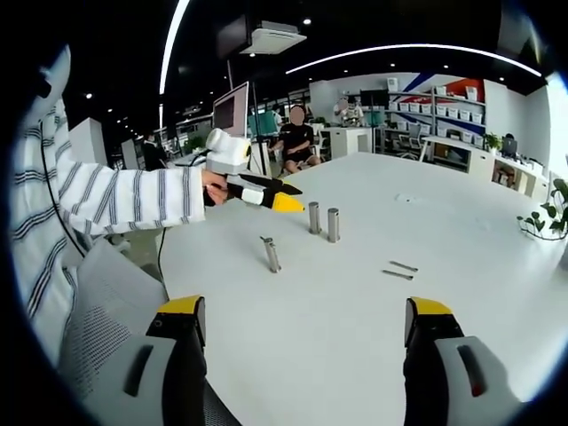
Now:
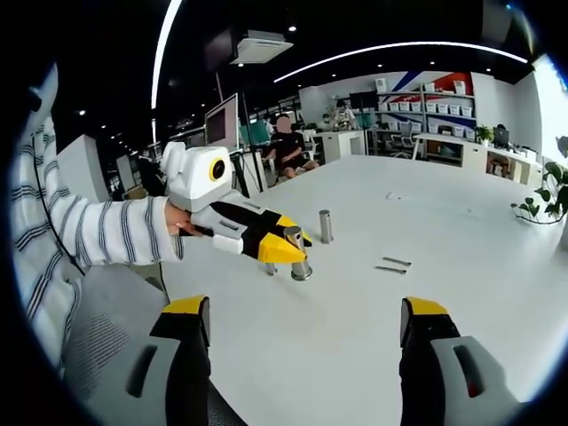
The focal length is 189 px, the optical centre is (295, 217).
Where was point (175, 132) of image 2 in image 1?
[182, 119]
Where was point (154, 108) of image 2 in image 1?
[163, 94]
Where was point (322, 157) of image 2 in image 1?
[329, 152]
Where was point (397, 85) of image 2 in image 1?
[408, 86]
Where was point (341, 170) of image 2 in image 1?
[349, 167]
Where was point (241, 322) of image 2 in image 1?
[242, 320]
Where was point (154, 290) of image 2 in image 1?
[152, 281]
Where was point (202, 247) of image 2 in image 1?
[204, 237]
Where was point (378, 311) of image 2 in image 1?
[383, 316]
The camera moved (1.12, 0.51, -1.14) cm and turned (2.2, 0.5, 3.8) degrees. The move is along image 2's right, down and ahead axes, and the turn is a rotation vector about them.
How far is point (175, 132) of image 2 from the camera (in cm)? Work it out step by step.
Match in image 1: (182, 119)
Lens distortion: too large to triangulate
Depth ≈ 412.0 cm
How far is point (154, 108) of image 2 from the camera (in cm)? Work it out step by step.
Match in image 1: (163, 94)
Lens distortion: too large to triangulate
Depth ≈ 321.5 cm
